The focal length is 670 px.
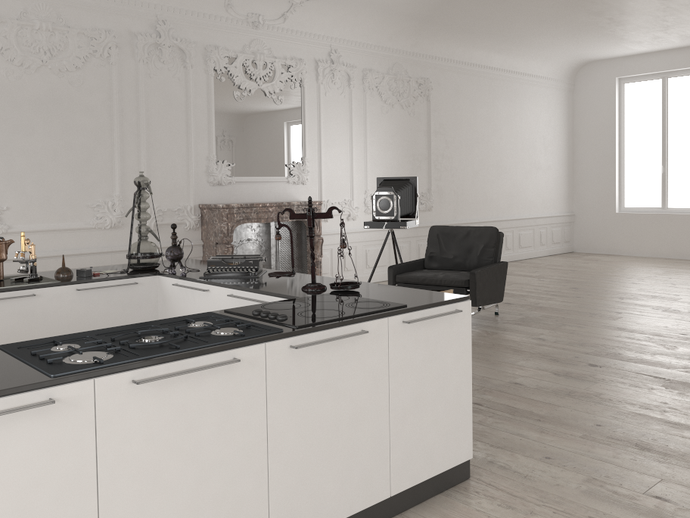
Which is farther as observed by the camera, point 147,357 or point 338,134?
point 338,134

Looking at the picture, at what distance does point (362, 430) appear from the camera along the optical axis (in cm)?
277

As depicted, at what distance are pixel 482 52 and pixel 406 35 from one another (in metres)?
1.92

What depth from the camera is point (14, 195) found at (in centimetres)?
641

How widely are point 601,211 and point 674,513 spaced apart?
11.2m

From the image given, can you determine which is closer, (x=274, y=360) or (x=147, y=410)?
(x=147, y=410)

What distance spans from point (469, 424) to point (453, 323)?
0.52 meters

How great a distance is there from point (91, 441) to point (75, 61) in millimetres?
5693

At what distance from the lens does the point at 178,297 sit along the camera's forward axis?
4131 mm

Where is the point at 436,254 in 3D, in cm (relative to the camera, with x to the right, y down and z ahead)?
(102, -6, 742)

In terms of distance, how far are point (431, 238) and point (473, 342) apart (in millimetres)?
1753

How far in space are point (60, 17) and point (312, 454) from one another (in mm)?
5748

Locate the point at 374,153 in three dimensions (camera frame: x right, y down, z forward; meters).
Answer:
(0.44, -1.55, 9.71)

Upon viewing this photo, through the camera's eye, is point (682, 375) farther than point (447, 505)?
Yes

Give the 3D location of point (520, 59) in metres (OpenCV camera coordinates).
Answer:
(3.19, -3.61, 11.93)

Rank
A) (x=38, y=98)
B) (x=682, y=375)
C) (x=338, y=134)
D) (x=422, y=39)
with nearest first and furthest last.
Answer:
1. (x=682, y=375)
2. (x=38, y=98)
3. (x=338, y=134)
4. (x=422, y=39)

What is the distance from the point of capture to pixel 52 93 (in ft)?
21.6

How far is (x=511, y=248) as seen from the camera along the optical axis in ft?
40.3

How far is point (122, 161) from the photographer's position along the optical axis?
7124 mm

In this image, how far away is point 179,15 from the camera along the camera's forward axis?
7416mm

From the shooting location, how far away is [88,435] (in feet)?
6.52

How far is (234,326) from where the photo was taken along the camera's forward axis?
2.60 m

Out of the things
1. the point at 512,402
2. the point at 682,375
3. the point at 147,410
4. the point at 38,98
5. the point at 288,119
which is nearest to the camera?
the point at 147,410
